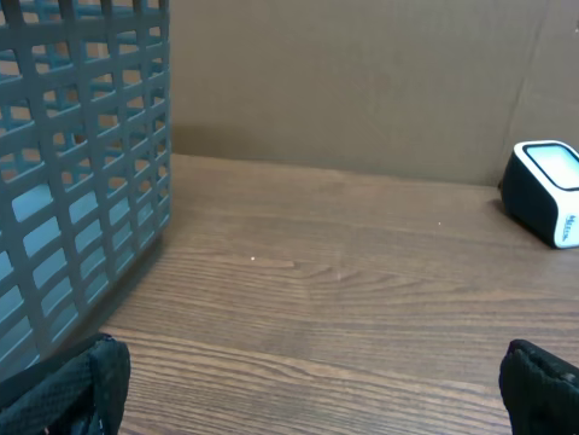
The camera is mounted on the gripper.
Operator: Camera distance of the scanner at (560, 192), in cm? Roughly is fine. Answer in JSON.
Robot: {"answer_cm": 42}
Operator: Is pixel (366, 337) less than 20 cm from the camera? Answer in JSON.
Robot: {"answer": false}
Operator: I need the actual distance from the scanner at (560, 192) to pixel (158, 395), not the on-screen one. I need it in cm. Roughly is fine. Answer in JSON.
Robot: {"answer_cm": 45}
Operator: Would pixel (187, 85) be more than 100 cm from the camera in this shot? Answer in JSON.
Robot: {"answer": false}
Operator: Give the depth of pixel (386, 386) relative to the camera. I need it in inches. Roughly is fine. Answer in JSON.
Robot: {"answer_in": 11}
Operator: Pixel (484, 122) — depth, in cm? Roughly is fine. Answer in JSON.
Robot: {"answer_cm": 55}
